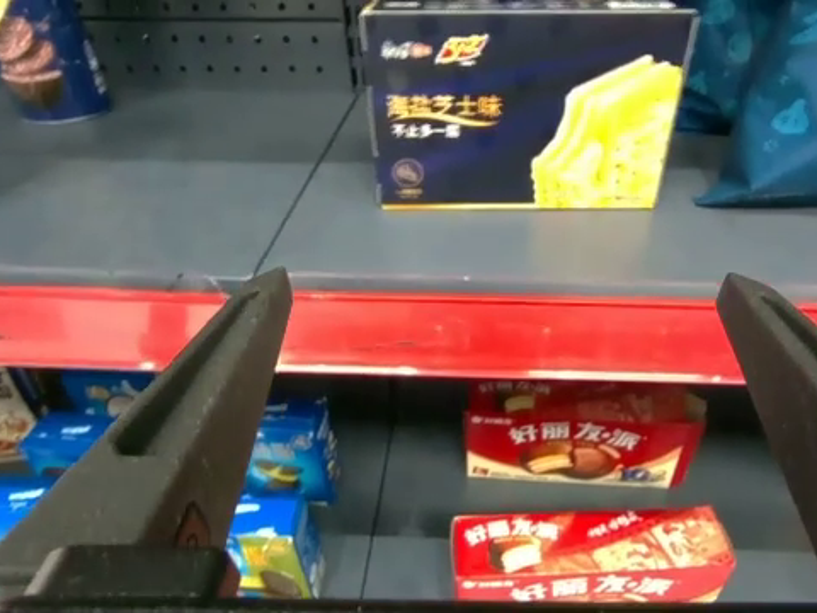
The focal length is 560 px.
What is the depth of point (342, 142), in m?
0.413
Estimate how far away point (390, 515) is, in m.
0.621
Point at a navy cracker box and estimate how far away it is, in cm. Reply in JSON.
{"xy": [521, 104], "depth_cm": 29.1}
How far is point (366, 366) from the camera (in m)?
0.275
